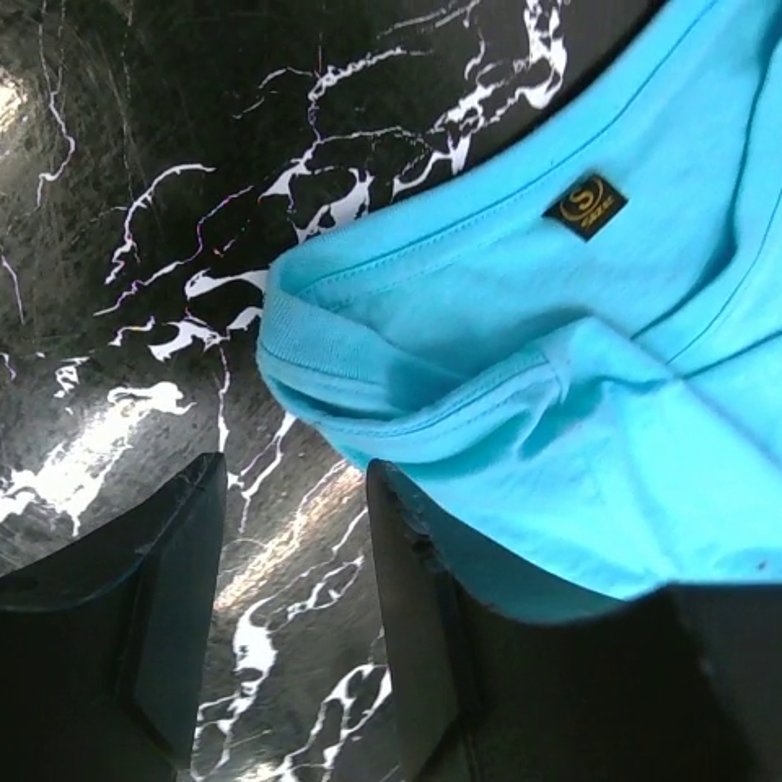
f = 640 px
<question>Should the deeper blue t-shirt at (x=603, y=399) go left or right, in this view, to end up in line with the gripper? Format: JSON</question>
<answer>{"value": "left"}</answer>
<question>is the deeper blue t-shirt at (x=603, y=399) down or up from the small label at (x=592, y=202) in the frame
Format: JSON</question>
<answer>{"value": "down"}</answer>
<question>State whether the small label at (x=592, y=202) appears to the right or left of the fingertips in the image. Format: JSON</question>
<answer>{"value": "right"}</answer>
